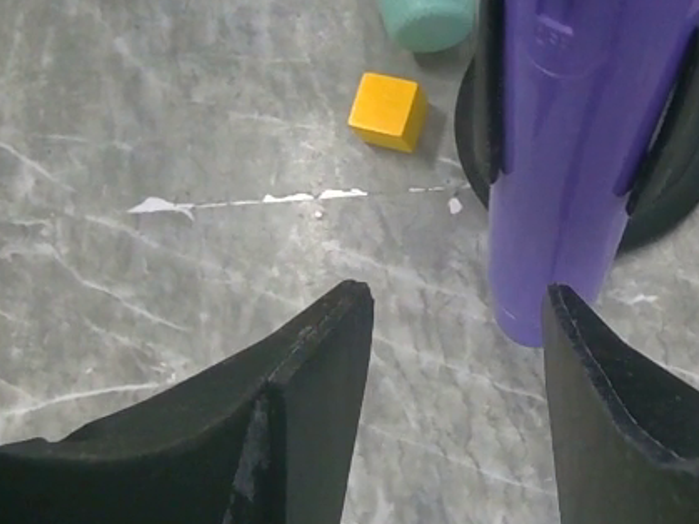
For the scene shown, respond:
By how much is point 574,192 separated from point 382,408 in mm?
193

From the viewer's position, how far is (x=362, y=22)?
1.109 feet

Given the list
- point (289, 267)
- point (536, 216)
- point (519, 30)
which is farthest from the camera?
point (289, 267)

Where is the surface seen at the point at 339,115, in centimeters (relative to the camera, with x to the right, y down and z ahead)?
(-0.4, -6.7, 33.4)

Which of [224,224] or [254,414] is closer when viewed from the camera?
[254,414]

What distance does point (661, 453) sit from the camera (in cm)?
6.3

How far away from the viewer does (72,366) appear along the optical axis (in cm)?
35.2

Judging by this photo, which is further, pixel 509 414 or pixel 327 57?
pixel 327 57

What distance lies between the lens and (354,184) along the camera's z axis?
1.074 ft

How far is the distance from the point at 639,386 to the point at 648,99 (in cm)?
5.0

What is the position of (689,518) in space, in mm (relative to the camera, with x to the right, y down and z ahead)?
(23, 17, 46)

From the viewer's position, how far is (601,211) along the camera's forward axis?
0.14 metres

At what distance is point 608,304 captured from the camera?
0.29 metres

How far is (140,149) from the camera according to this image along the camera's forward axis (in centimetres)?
36.0

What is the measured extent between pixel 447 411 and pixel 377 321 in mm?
48

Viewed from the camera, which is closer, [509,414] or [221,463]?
[221,463]

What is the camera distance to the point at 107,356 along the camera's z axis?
348 millimetres

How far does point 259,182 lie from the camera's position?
13.40 inches

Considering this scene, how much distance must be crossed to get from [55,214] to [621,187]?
299mm

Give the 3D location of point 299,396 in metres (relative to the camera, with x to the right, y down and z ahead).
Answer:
(-0.006, 0.017, 0.099)

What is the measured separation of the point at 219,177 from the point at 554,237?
0.738ft

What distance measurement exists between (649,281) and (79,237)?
25.9cm

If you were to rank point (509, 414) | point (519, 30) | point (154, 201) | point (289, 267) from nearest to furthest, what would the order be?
point (519, 30), point (509, 414), point (289, 267), point (154, 201)
